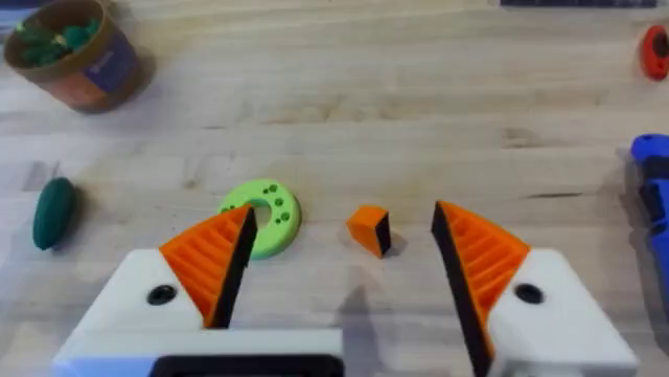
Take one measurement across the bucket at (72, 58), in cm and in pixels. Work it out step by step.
Actual size ≈ 12.4 cm
Edges: (45, 90), (113, 22)
Apparent size = sqrt((113 - 45)^2 + (90 - 22)^2) = 96 px
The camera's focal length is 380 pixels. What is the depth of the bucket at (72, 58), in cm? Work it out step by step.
Depth = focal length * actual size / apparent size = 380 * 12.4 / 96 = 49.1 cm
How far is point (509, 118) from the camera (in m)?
0.437
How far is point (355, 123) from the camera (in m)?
0.468
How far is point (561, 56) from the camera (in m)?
0.466
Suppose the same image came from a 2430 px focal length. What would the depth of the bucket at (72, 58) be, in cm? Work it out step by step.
Depth = focal length * actual size / apparent size = 2430 * 12.4 / 96 = 313.9 cm
